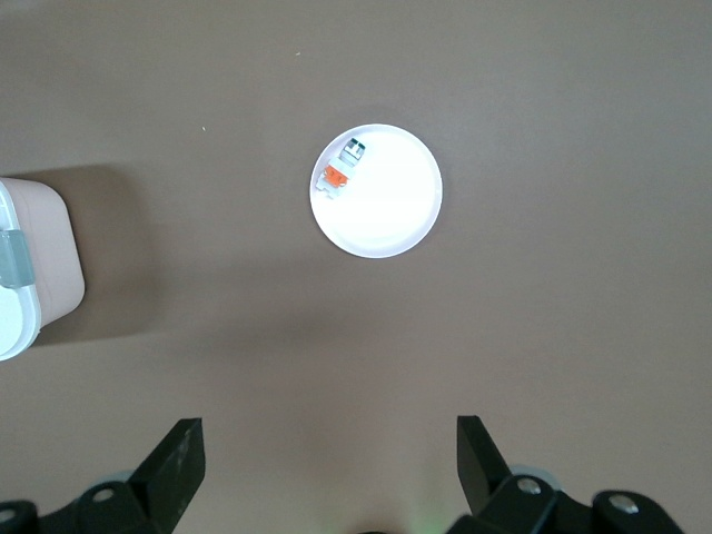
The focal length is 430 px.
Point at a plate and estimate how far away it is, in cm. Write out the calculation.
Location: (391, 213)
Edge pixels: (329, 144), (423, 239)
Size in the image = sqrt((423 - 329)^2 + (239 - 144)^2) = 134 px
Physical size ≈ 18.6 cm
Distance from the camera = focal length * physical size / size in the image = 430 * 18.6 / 134 = 59.7 cm
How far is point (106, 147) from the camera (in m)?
0.611
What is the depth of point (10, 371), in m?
0.673
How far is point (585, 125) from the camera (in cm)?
59.4
